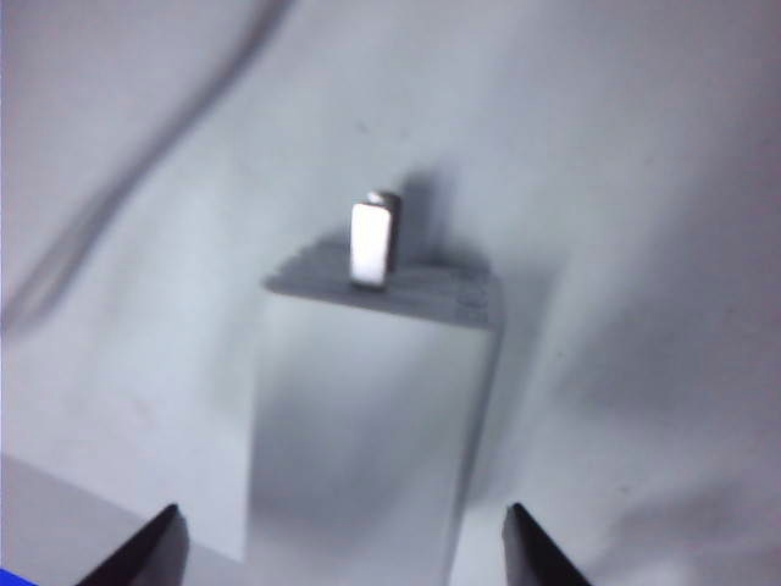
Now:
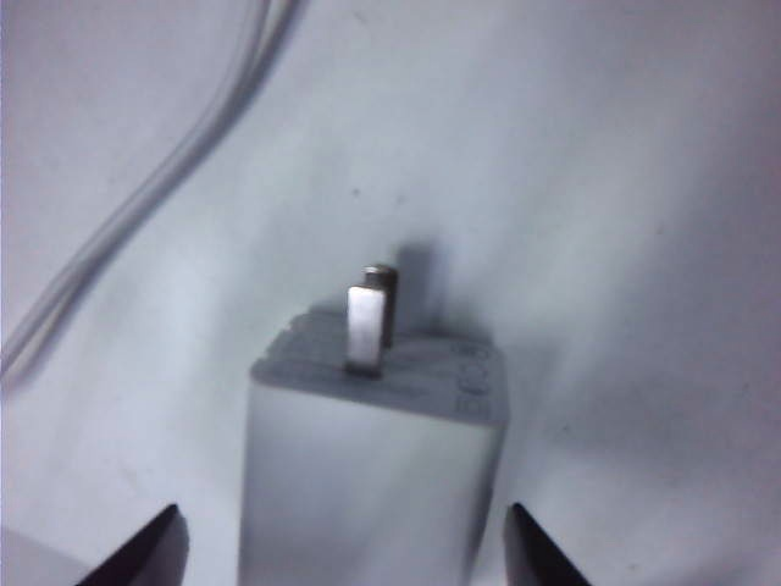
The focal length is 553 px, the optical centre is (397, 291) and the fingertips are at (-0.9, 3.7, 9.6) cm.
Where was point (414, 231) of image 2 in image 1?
[416, 163]
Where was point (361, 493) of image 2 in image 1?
[367, 395]
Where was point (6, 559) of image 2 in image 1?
[8, 490]
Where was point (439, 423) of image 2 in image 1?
[440, 325]
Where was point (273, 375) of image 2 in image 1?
[283, 286]
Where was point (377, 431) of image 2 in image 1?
[381, 334]
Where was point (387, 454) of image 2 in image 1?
[391, 357]
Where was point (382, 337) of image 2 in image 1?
[387, 255]
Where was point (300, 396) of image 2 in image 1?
[310, 302]
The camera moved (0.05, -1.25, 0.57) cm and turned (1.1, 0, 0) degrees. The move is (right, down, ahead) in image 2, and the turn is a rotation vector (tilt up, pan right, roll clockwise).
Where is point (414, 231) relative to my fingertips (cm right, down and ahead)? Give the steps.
In image 1: (416, 163)
Lens distortion: small
Corrected for the turn = (416, 163) rotated by (-1.1, 0, 0) degrees = (416, 174)
Disparity in y = 174 − 231 = -57 px
Pixels from centre = 174 − 291 = -117 px
Depth = (focal length × move down − pixels from centre × move ahead) ÷ disparity = (553 × (-1.25) − (-117) × 0.57) ÷ (-57) = (-691.25 − (-66.69)) ÷ (-57) = -624.56 ÷ (-57) = 11.0 cm
Right of the camera = (x − centre x) × depth ÷ focal length = (414 − 397) × 11.0 ÷ 553 = 0.3 cm
Down from the camera = (y − centre y) × depth ÷ focal length = (231 − 291) × 11.0 ÷ 553 = -1.2 cm
Offset = (right, down, depth) − fingertips = (0.3, -1.2, 11.0) − (-0.9, 3.7, 9.6) = (1.2, -4.9, 1.4) cm
Would the fingertips close on that exact spot? no
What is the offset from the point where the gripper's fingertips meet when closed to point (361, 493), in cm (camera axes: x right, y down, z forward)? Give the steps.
In image 1: (367, 395)
Lens distortion: small
Corrected for the turn = (367, 395) rotated by (-1.1, 0, 0) degrees = (367, 406)
Disparity in y = 406 − 493 = -87 px
Pixels from centre = 406 − 291 = 115 px
Depth = (focal length × move down − pixels from centre × move ahead) ÷ disparity = (553 × (-1.25) − 115 × 0.57) ÷ (-87) = (-691.25 − 65.55) ÷ (-87) = -756.8 ÷ (-87) = 8.7 cm
Right of the camera = (x − centre x) × depth ÷ focal length = (361 − 397) × 8.7 ÷ 553 = -0.6 cm
Down from the camera = (y − centre y) × depth ÷ focal length = (493 − 291) × 8.7 ÷ 553 = 3.2 cm
Offset = (right, down, depth) − fingertips = (-0.6, 3.2, 8.7) − (-0.9, 3.7, 9.6) = (0.3, -0.5, -0.9) cm
Would the fingertips close on that exact spot? yes
